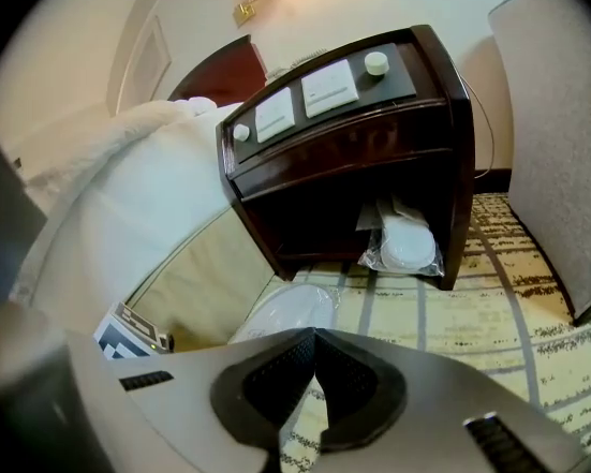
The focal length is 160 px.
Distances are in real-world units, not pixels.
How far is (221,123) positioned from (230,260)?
0.362 metres

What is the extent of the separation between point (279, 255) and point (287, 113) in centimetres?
36.3

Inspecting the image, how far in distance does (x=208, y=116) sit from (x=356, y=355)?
1.951 feet

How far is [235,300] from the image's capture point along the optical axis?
435 millimetres

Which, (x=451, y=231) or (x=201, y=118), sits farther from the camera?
(x=201, y=118)

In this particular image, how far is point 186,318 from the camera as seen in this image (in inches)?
12.43

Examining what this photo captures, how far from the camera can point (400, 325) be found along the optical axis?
26.5cm

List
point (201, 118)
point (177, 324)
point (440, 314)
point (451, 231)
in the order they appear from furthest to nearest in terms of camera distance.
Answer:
point (201, 118), point (177, 324), point (440, 314), point (451, 231)

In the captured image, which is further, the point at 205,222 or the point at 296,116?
the point at 205,222

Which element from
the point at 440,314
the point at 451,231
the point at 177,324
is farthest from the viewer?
the point at 177,324

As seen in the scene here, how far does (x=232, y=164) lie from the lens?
37.3cm

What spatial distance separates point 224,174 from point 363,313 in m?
0.472

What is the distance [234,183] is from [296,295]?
35.5 centimetres

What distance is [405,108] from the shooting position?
0.513ft

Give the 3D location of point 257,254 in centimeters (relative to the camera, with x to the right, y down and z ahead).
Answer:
(-12.2, 5.8, 51.8)

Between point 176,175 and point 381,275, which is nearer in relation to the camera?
point 176,175

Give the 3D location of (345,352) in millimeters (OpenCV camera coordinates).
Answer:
(23, 55, 64)

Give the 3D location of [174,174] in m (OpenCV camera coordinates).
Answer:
(-0.282, -0.144, 0.324)

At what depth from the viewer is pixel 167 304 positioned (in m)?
0.290

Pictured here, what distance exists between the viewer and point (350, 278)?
1.426 ft

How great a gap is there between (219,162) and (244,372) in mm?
452

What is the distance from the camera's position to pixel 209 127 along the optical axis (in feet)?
1.296

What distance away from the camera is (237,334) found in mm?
418
